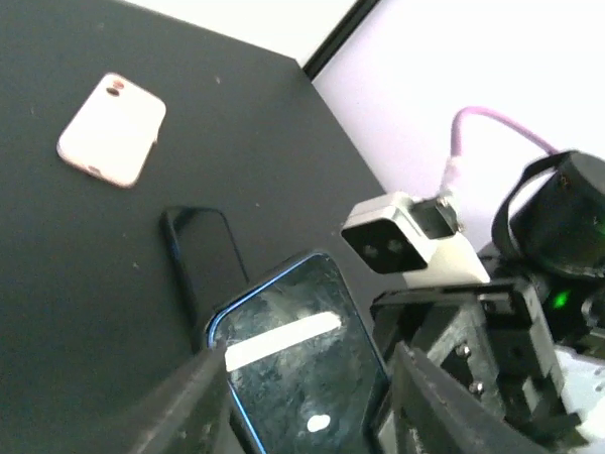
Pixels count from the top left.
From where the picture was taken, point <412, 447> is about 8 cm away.
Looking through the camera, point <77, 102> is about 42 cm away.
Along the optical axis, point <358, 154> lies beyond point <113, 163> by 43 cm.
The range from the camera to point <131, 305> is 34 cm.
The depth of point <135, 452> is 5 cm.
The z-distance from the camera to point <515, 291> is 20 cm.
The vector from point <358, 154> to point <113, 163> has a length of 54 cm.
